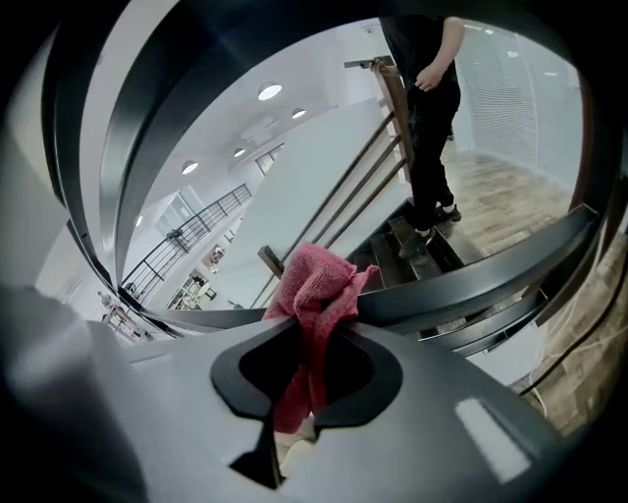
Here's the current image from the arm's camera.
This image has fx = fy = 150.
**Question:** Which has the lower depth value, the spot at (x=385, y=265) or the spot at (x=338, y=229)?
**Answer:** The spot at (x=385, y=265)

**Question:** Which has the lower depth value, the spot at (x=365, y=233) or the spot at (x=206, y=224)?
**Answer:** The spot at (x=365, y=233)

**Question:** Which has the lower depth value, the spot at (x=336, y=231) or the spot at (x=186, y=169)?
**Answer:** The spot at (x=336, y=231)

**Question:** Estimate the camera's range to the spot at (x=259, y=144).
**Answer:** 459 centimetres

